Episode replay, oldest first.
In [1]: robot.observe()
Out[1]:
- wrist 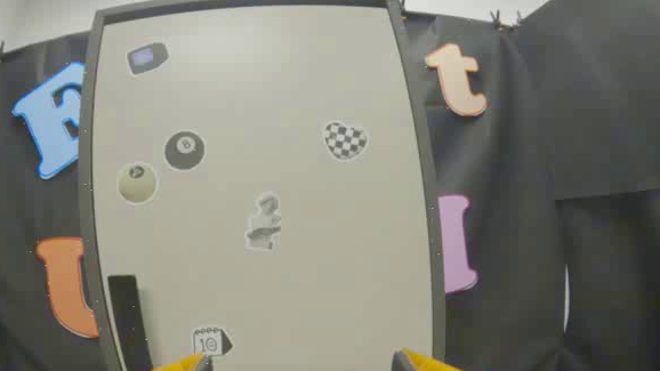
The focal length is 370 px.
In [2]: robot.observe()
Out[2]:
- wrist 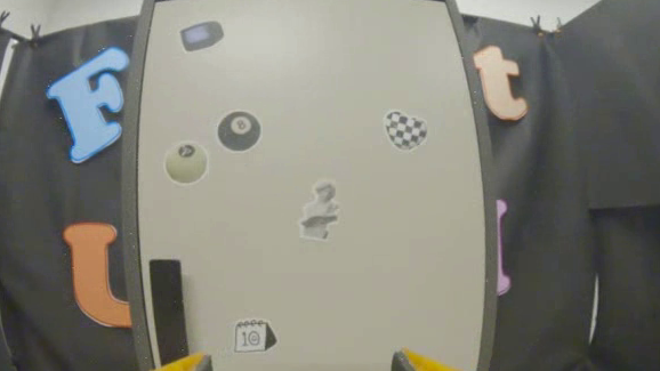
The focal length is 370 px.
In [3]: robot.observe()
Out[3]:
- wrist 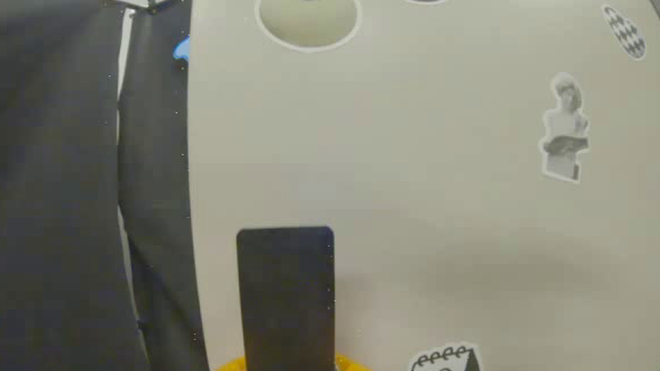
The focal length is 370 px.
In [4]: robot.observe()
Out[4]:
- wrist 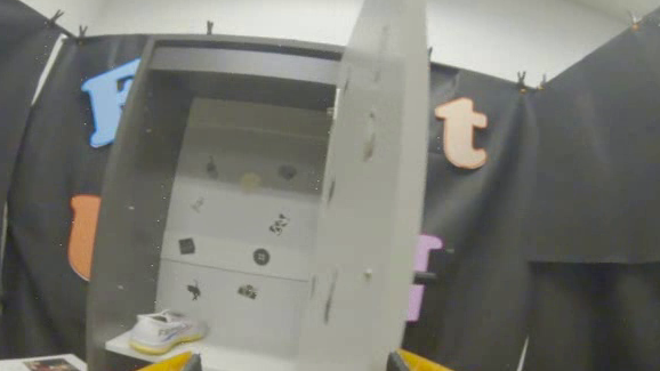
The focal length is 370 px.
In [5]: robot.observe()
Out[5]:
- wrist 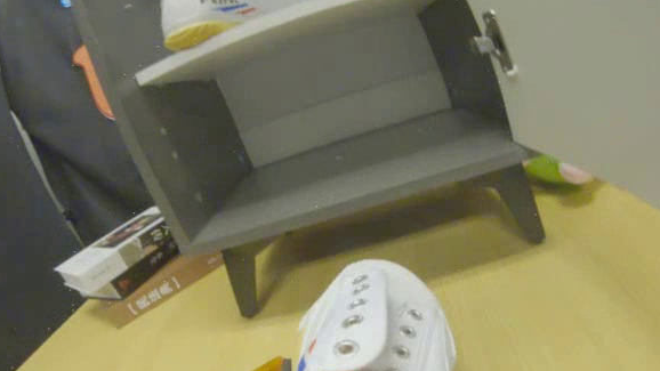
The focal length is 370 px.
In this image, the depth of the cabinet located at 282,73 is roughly 544 millimetres.
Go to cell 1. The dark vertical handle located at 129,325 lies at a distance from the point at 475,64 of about 1306 millimetres.
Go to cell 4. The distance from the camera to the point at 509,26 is 1390 millimetres.
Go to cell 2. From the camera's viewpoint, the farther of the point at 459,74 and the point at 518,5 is the point at 518,5.
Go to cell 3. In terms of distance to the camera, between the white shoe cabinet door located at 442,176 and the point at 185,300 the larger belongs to the point at 185,300.
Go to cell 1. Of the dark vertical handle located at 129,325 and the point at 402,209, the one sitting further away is the point at 402,209.
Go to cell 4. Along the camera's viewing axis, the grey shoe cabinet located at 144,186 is 650 millimetres out.
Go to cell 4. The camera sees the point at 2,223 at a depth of 843 millimetres.
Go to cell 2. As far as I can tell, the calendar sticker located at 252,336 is 361 millimetres from the camera.
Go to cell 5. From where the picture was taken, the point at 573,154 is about 231 millimetres away.
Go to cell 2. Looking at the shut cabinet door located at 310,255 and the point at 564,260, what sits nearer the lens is the shut cabinet door located at 310,255.
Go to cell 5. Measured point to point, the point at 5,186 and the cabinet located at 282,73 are 815 millimetres apart.
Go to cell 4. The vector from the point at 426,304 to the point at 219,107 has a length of 858 millimetres.
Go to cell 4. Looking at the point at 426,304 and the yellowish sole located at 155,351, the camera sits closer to the yellowish sole located at 155,351.
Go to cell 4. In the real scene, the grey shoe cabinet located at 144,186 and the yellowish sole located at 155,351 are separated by 357 millimetres, point to point.
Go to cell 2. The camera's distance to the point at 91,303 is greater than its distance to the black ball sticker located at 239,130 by 432 millimetres.
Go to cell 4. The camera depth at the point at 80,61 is 1081 millimetres.
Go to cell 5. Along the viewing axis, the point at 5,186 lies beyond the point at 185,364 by 343 millimetres.
